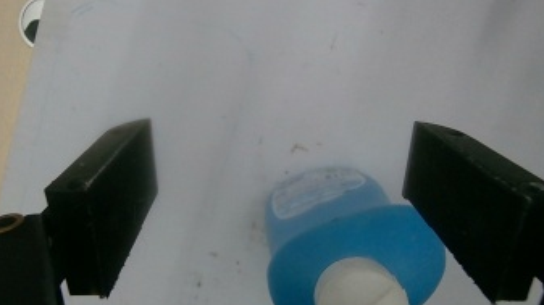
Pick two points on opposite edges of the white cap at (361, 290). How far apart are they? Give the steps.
Real size ≈ 3.1 cm
Endpoints: (315, 290), (404, 290)
Apparent size = 404 − 315 = 89 px
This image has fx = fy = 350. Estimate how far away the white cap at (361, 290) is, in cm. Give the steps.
Distance = focal length × real size ÷ apparent size = 350 × 3.1 ÷ 89 = 12.2 cm
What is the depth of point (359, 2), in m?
0.304
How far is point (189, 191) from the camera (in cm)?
32.0
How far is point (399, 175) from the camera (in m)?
0.304
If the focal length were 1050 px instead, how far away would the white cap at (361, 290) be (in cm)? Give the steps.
Distance = focal length × real size ÷ apparent size = 1050 × 3.1 ÷ 89 = 36.6 cm
